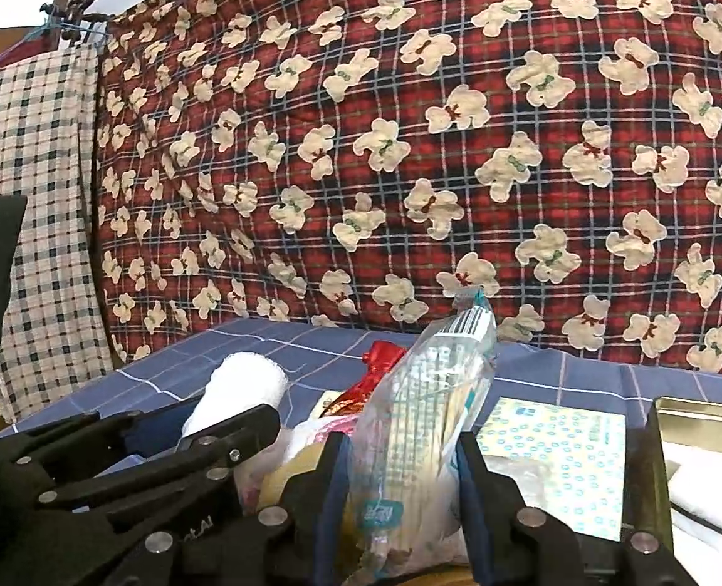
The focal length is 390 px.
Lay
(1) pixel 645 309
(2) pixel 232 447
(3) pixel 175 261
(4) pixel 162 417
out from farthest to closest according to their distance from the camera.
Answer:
(3) pixel 175 261
(1) pixel 645 309
(4) pixel 162 417
(2) pixel 232 447

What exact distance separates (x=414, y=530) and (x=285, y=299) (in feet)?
1.86

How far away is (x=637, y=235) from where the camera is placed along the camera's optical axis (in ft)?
1.16

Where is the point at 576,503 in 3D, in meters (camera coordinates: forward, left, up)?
(0.135, -0.097, -0.093)

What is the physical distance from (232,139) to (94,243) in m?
0.56

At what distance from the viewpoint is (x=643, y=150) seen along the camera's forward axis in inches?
12.77

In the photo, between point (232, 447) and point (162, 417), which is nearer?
point (232, 447)

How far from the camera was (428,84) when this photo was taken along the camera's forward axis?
41.3 centimetres

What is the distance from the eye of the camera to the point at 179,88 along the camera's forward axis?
0.61 m

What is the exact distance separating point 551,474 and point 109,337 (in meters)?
1.03

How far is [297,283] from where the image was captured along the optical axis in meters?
0.60

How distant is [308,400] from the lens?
36.6cm

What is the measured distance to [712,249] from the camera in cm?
31.4

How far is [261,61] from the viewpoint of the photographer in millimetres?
524

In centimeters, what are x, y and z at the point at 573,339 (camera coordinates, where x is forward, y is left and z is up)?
(42.8, -26.4, -5.3)

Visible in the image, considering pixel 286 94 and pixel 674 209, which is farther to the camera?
pixel 286 94

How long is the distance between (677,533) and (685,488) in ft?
0.10

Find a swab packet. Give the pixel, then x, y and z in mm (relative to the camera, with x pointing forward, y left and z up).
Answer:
(425,407), at (114, -20, -35)
